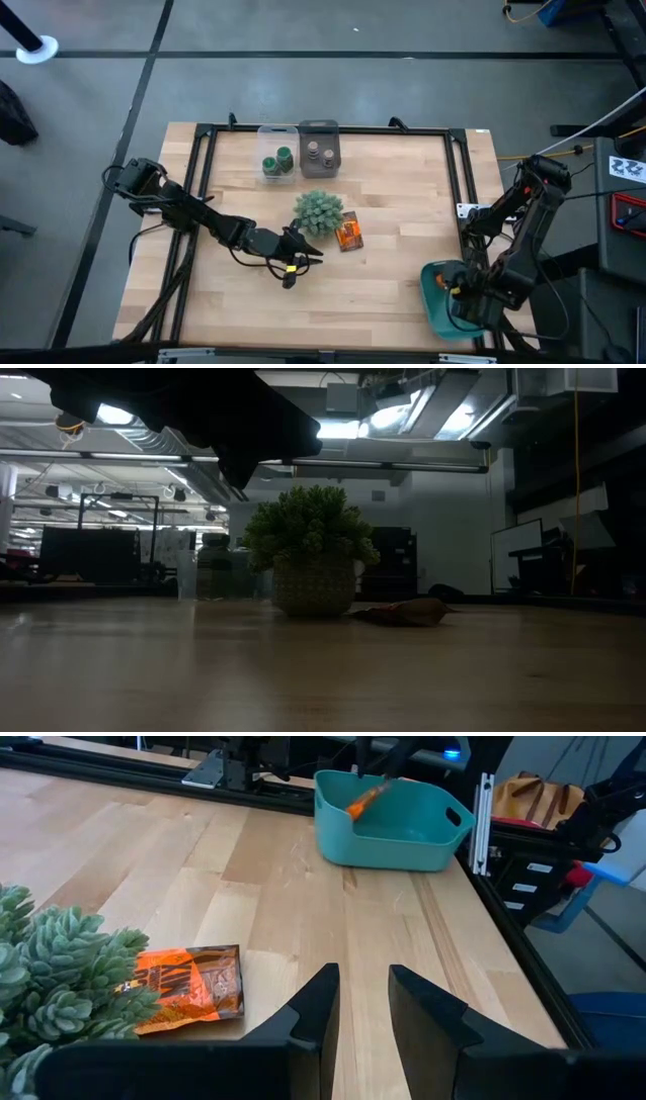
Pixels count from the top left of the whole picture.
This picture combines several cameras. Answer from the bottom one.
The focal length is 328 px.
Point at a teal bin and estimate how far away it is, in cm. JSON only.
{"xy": [389, 822], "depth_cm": 52.4}
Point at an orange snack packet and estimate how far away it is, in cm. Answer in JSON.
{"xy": [189, 988], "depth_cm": 23.5}
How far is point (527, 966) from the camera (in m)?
0.345
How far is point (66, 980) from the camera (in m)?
0.118
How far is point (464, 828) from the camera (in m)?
0.435
